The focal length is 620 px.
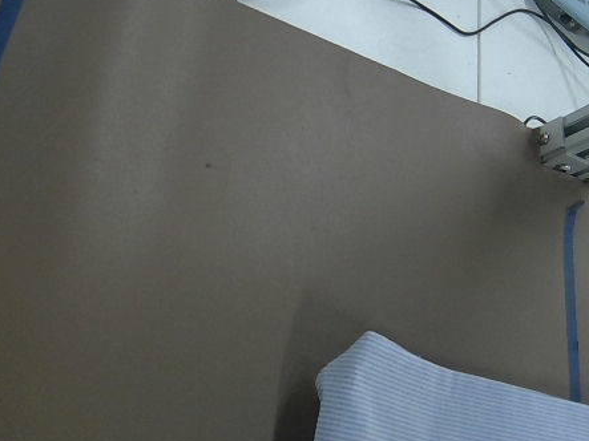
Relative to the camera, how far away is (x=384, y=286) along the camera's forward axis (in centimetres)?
37.2

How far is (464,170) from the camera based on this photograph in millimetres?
429

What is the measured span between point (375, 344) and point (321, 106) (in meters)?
0.15

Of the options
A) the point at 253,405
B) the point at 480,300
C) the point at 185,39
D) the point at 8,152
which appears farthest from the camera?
the point at 480,300

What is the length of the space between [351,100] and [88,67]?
0.17 m

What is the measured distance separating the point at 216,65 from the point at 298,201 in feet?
0.31

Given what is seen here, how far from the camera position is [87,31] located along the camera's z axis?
32.7cm

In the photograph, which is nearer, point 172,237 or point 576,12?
point 172,237

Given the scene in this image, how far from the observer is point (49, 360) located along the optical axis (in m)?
0.28

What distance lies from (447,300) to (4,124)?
27.1cm

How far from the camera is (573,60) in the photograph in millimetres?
708

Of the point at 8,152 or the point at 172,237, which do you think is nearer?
the point at 8,152

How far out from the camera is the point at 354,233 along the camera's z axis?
0.37 metres

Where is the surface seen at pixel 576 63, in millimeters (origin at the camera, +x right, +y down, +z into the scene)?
(327, -183, 709)

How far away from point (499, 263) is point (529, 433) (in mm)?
107

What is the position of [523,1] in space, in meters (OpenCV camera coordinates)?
(0.262, -0.250, 0.696)

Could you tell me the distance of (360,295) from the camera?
362 mm

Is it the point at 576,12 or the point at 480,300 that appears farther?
the point at 576,12

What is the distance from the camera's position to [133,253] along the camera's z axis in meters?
0.31

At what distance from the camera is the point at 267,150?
35.9 centimetres

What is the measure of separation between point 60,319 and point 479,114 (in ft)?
1.04

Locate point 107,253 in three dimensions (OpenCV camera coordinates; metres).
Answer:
(-0.091, 0.016, 0.301)

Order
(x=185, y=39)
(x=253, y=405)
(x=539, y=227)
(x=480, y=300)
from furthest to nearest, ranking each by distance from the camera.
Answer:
(x=539, y=227) > (x=480, y=300) > (x=185, y=39) > (x=253, y=405)
